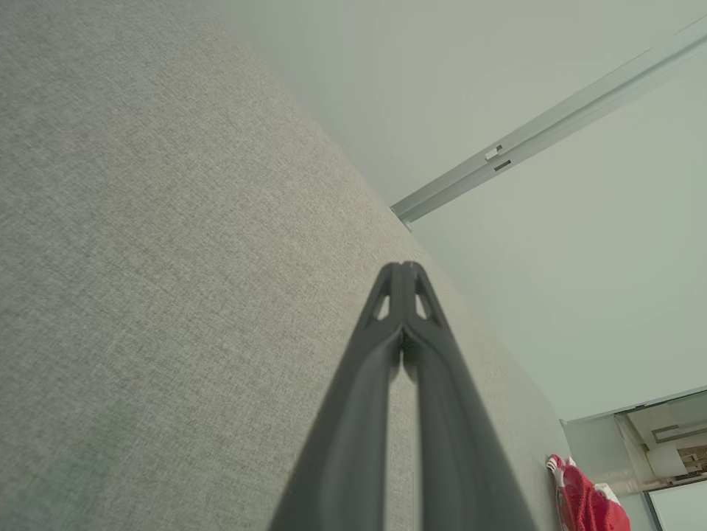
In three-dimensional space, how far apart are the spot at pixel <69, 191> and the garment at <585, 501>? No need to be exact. 58 cm
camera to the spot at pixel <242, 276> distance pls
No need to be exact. 23 cm
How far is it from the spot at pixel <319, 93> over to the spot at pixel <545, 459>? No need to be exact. 72 cm
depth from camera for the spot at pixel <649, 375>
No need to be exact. 97 cm
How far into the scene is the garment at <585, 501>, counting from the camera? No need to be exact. 41 cm
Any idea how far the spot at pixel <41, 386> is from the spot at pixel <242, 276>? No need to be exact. 11 cm
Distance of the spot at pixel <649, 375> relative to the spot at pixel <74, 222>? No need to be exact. 132 cm
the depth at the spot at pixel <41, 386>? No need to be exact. 14 cm
